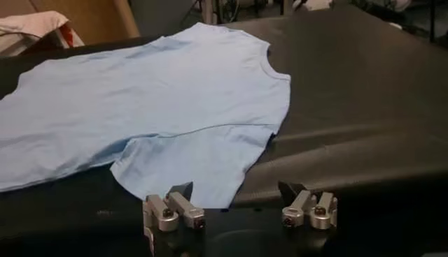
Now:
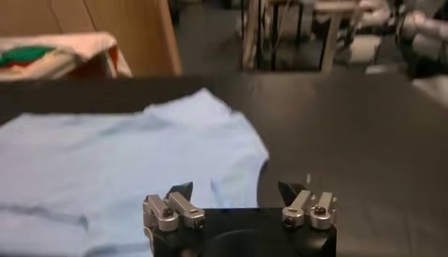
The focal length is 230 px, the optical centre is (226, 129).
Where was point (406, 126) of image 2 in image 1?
[363, 43]
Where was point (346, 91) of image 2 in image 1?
[309, 26]
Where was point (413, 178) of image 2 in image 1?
[372, 77]
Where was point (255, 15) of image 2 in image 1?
out of view
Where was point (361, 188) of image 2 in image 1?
[331, 91]
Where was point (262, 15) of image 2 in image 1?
out of view
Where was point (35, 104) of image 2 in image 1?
out of view
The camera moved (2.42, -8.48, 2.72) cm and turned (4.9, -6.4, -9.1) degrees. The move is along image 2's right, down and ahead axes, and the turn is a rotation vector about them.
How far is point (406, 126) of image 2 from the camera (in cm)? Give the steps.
In image 1: (363, 43)
Lens distortion: small
Without the rotation = (363, 43) rotated by (-4.9, 6.4, 9.1) degrees = (408, 85)
Parallax in y = 85 - 126 = -41 px
Pixels from centre = 85 - 129 = -44 px
Depth = (focal length * move down - pixels from centre * move ahead) / parallax = (230 * (-8.48) - (-44) * 2.72) / (-41) = (-1950.4 - (-119.68)) / (-41) = -1830.72 / (-41) = 44.7 cm
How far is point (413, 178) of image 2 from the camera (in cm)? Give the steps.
In image 1: (372, 77)
Lens distortion: small
Without the rotation = (372, 77) rotated by (-4.9, 6.4, 9.1) degrees = (414, 121)
Parallax in y = 121 - 178 = -57 px
Pixels from centre = 121 - 129 = -8 px
Depth = (focal length * move down - pixels from centre * move ahead) / parallax = (230 * (-8.48) - (-8) * 2.72) / (-57) = (-1950.4 - (-21.76)) / (-57) = -1928.64 / (-57) = 33.8 cm
